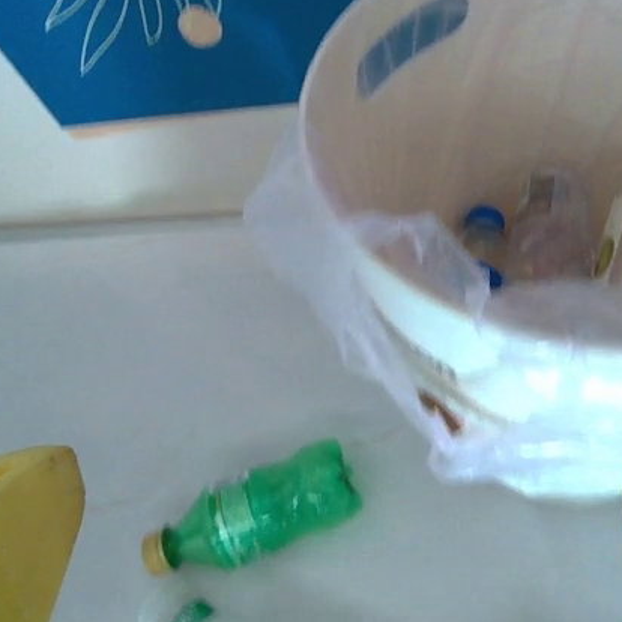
- Does a forward translation of 30 cm leave the gripper's fingertips short of the point level with the loose bag seen at (320, 268)? Write 1 for yes and 0 for no.
- 0
- Does moving the gripper forward 30 cm result in the fingertips passing the green bottle seen at (263, 510)? Write 1 for yes and 0 for no.
- 1
- Can you tell me whether the bin seen at (367, 117) or the blue-capped bottle seen at (484, 226) is closer to the gripper's fingertips?
- the bin
